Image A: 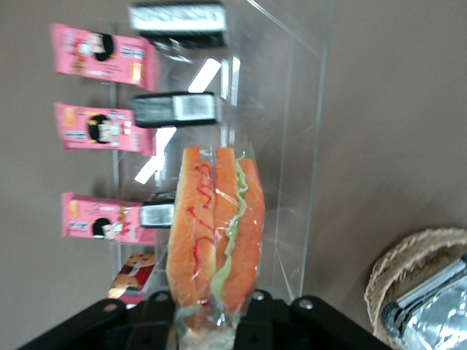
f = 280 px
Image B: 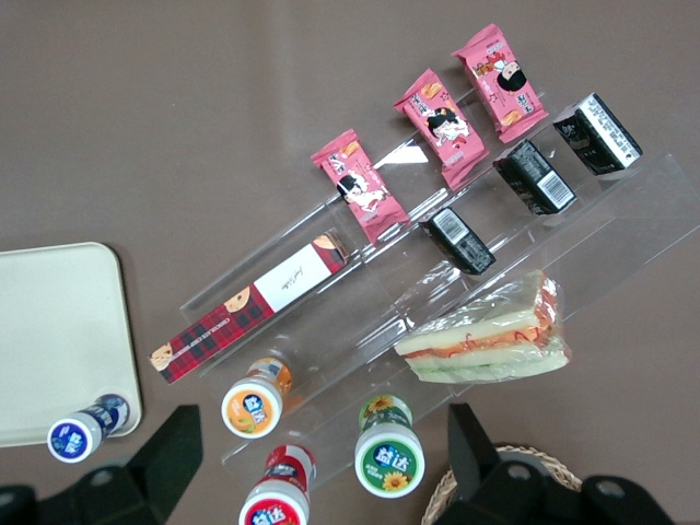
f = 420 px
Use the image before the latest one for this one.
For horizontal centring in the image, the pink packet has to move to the right.
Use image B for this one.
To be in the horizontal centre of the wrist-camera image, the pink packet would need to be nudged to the left.
